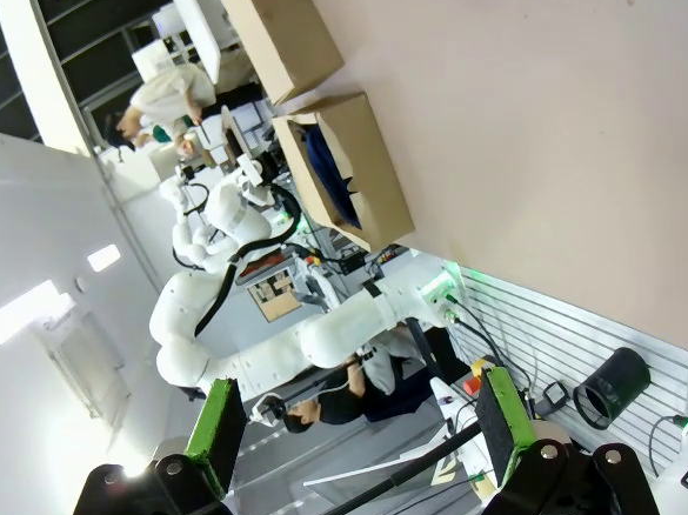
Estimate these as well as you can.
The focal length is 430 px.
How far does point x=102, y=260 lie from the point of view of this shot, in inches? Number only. 165.5
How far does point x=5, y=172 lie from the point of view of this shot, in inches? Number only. 105.4
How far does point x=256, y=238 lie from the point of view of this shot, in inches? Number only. 43.8
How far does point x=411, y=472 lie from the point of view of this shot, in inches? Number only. 25.8
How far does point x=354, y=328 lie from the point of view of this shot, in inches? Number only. 37.1
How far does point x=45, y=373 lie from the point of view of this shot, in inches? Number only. 86.6
